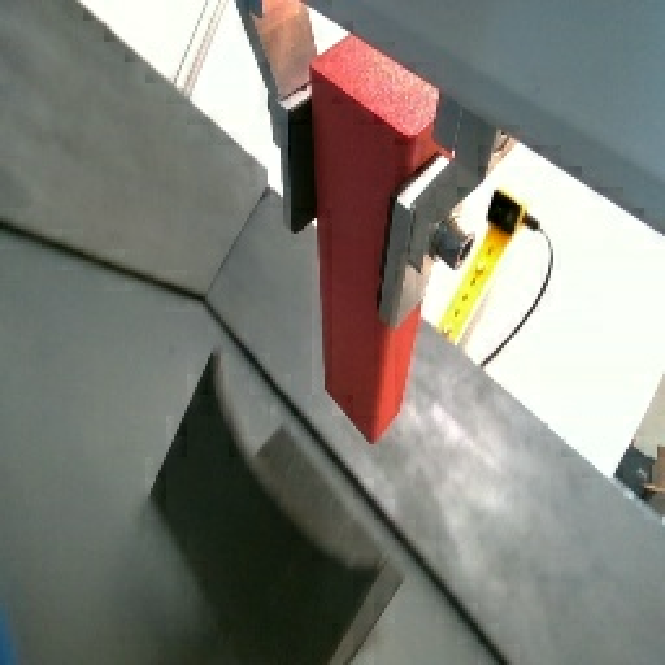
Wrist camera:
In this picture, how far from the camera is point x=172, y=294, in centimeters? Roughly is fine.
49 cm.

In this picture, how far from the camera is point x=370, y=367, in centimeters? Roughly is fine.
18 cm.

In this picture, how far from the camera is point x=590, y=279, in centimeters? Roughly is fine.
54 cm.

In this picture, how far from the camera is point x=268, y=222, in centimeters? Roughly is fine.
62 cm.

